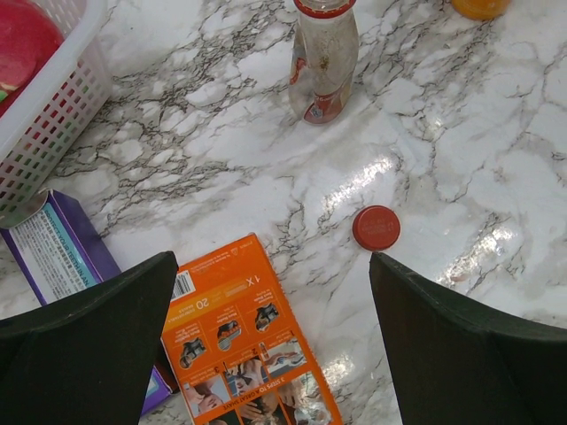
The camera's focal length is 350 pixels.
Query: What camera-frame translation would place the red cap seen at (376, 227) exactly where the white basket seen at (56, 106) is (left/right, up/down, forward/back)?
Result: left: 251 millimeters, then up: 93 millimeters, then back: 40 millimeters
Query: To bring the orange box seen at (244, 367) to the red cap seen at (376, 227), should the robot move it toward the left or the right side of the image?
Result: right
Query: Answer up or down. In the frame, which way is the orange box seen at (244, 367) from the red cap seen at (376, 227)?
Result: down
